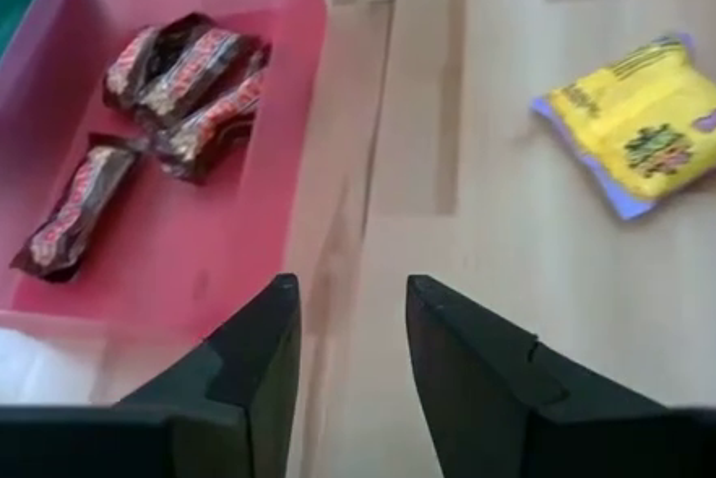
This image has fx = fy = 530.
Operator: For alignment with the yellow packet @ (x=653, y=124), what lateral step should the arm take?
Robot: Right by 0.141m
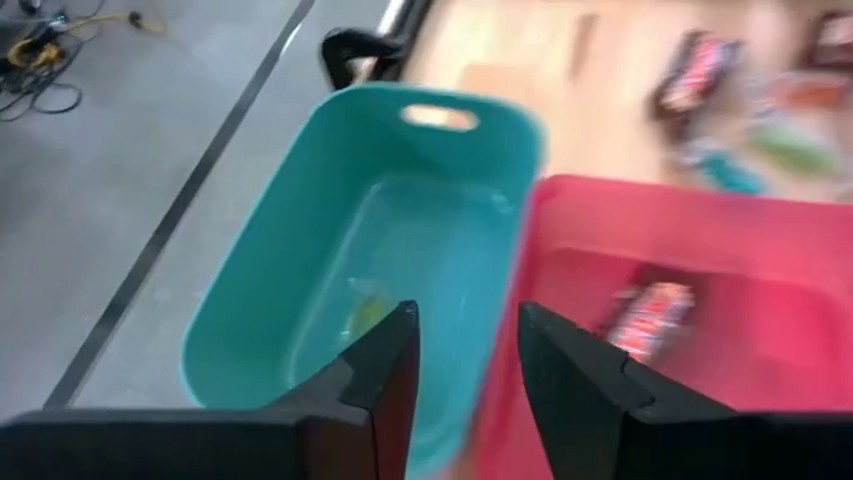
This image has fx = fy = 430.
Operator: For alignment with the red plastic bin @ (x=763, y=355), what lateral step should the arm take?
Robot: Right by 0.169m
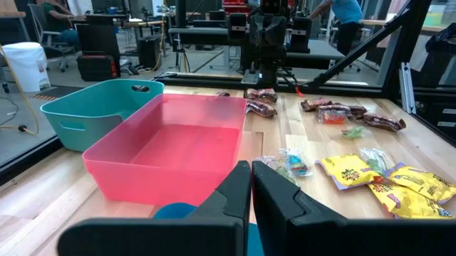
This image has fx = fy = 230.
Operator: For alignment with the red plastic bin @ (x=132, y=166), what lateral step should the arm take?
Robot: Left by 0.121m
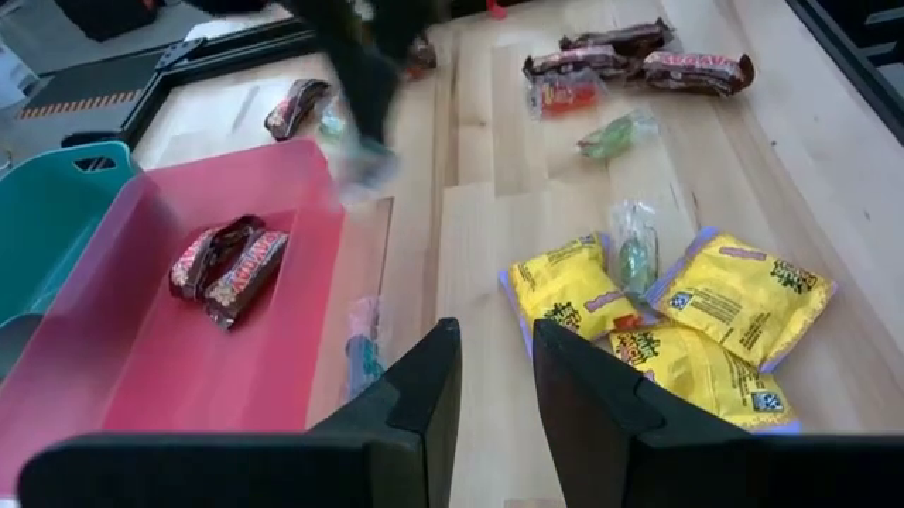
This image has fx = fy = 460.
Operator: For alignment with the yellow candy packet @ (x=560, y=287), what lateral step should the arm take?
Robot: Right by 0.054m
